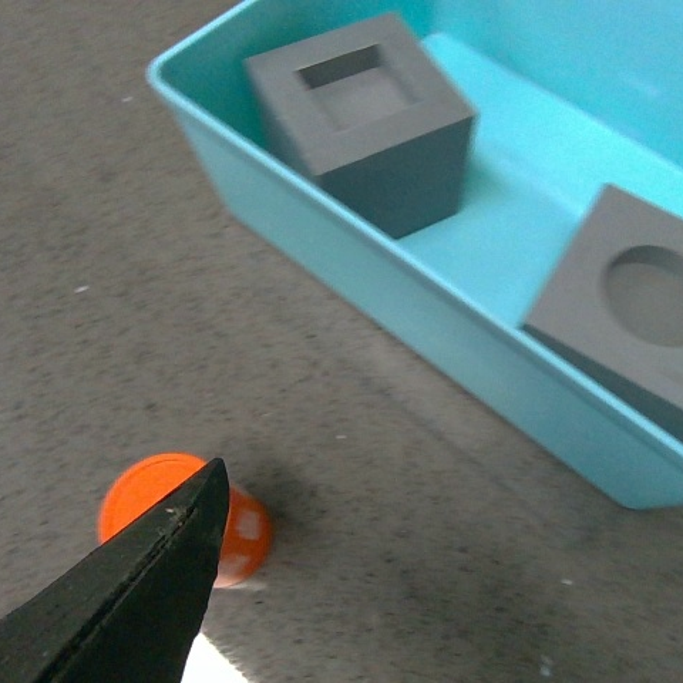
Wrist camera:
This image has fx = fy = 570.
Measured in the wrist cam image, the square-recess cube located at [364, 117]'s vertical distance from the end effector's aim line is 2.6 cm up.
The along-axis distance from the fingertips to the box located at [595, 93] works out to 33.9 cm.
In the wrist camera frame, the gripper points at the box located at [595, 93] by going up.
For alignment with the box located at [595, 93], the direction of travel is right.
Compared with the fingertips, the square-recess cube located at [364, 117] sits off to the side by 2.9 cm left.
